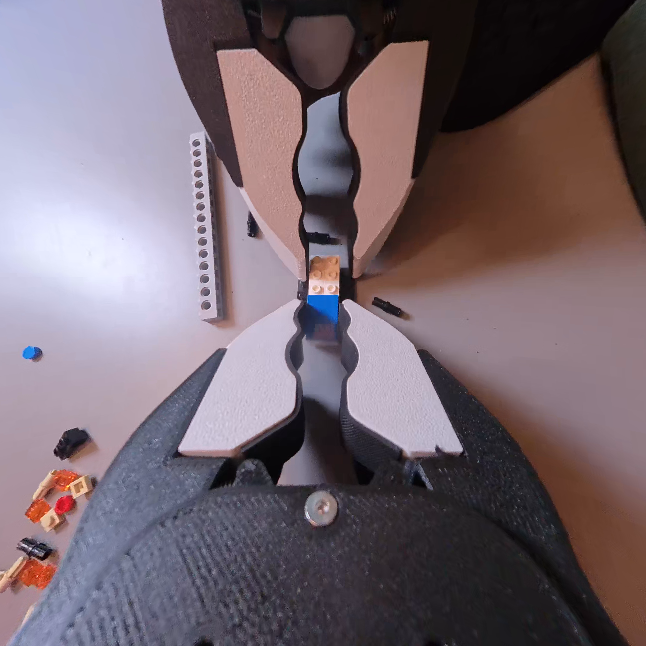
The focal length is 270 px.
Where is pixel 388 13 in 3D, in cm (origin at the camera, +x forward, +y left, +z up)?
(9.0, -2.2, 10.3)

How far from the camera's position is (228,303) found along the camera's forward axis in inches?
6.33

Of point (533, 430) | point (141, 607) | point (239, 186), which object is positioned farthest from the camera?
point (533, 430)

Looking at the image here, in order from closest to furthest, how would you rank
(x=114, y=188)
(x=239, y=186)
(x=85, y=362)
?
(x=239, y=186)
(x=85, y=362)
(x=114, y=188)

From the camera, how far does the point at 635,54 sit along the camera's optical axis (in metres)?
0.15

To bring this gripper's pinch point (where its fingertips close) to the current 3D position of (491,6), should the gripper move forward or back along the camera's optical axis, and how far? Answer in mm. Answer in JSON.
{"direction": "forward", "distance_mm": 19}

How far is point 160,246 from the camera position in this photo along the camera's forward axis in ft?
0.57

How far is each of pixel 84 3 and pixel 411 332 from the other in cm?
38.1

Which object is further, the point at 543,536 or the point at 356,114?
the point at 356,114

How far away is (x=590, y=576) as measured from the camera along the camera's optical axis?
117 millimetres

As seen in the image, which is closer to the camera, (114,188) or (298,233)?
(298,233)

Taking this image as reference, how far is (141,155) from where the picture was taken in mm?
190

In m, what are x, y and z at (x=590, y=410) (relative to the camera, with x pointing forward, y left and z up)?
(0.131, -0.130, -0.043)

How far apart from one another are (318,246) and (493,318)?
0.10 m

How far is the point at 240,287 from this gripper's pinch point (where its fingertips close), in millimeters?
54

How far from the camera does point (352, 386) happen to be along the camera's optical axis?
0.08 metres

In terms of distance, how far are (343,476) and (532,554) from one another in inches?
3.88

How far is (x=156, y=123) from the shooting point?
0.20 m

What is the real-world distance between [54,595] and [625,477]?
0.20 meters

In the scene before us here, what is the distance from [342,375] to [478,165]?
15.2 centimetres

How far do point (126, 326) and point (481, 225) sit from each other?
0.22 metres

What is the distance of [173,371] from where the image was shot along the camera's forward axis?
0.15 metres

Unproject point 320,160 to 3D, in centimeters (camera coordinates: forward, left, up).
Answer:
(17.6, 0.2, 10.5)

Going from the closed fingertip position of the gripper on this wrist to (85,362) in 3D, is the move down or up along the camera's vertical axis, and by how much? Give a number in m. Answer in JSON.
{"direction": "down", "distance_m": 0.033}

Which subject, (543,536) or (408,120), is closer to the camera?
(543,536)

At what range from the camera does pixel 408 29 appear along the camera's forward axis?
0.09 meters

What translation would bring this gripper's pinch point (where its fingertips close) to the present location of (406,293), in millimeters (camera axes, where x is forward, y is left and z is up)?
(8, -47, 8)
